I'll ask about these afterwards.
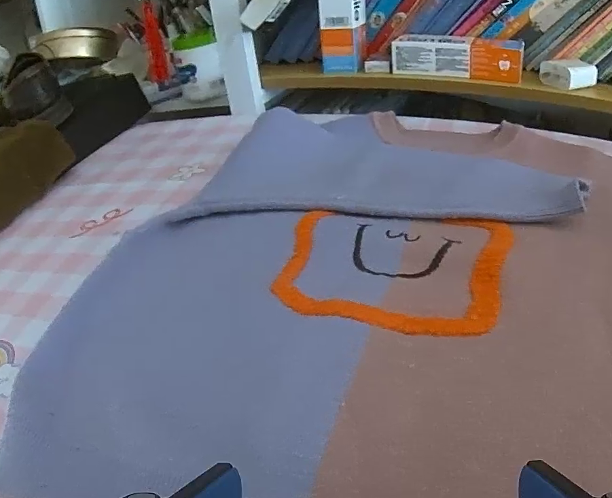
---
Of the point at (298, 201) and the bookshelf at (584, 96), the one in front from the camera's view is the point at (298, 201).
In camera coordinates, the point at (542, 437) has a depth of 188 millimetres.
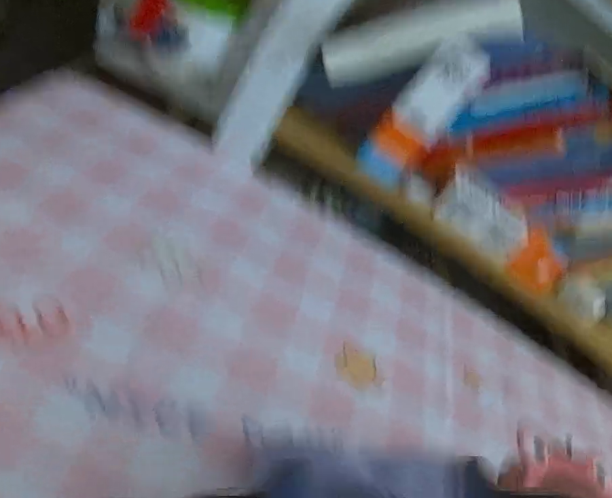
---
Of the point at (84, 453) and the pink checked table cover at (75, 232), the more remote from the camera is the pink checked table cover at (75, 232).
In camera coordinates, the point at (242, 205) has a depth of 394 millimetres.
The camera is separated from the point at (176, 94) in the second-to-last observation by 742 millimetres.
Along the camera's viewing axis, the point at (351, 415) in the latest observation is 288 millimetres out.
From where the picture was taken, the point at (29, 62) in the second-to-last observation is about 627 millimetres away.
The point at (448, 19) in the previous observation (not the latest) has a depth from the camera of 542 millimetres.
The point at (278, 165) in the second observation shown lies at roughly 486 millimetres from the camera.
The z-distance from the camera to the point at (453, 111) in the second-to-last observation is 674 millimetres.
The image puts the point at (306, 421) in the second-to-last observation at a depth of 217 millimetres.
